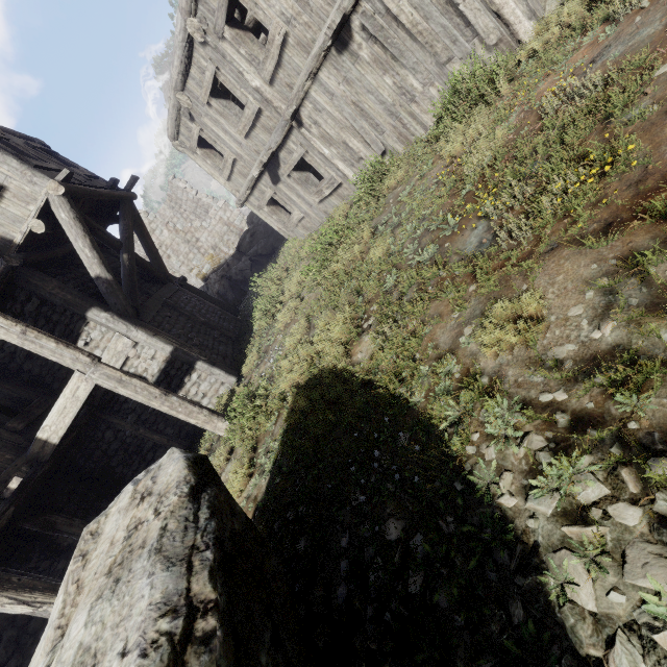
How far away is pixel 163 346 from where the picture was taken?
888cm

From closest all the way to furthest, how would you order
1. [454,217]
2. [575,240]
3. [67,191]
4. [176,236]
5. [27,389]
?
[575,240] < [454,217] < [67,191] < [27,389] < [176,236]

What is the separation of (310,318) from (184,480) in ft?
17.3

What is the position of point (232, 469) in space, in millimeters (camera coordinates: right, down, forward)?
(-1738, 2350, 5762)

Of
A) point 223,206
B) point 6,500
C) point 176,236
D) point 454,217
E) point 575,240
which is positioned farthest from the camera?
point 223,206

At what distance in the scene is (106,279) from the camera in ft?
27.0

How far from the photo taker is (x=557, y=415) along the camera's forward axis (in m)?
2.07

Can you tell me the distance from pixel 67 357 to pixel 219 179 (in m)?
8.13

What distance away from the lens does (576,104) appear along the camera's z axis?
11.5 feet

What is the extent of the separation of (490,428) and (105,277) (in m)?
9.15

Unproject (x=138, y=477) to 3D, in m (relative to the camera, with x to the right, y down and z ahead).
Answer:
(-1.52, 1.13, 2.60)

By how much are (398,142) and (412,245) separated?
13.4 ft

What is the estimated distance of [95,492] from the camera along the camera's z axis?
9.44 meters

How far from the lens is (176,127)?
10.5m

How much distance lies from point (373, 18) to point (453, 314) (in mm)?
5847

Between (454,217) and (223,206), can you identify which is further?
(223,206)

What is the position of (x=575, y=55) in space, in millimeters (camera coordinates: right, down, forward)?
(3014, -3455, 4148)

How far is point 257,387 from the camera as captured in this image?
7035 millimetres

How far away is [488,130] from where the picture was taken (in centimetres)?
468

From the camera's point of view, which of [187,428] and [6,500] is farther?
[187,428]

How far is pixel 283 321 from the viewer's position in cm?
830

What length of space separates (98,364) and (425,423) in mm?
6676

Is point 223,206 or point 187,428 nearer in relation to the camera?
point 187,428
